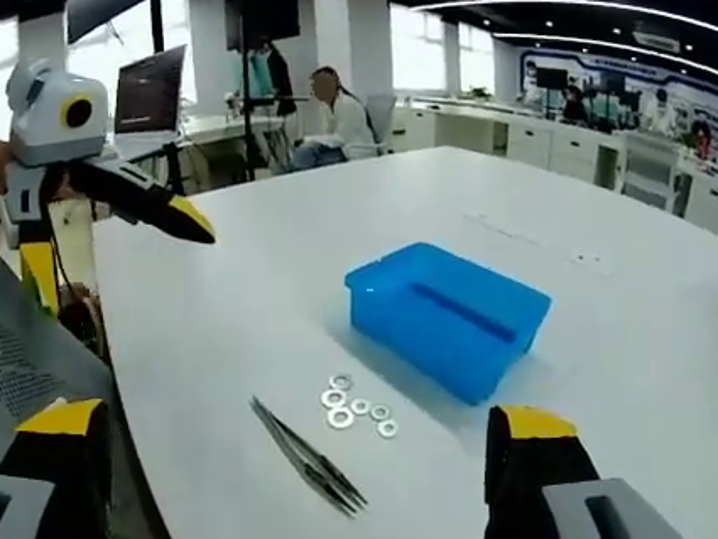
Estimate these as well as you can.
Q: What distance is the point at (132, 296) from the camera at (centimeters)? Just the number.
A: 37.3
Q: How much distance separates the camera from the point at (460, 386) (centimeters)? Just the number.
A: 26.5
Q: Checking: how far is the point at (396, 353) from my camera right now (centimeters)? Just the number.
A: 31.5
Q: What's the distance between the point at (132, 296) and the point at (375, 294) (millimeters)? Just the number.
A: 297
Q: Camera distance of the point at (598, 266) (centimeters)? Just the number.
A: 46.2
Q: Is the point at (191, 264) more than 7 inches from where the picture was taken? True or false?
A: True.
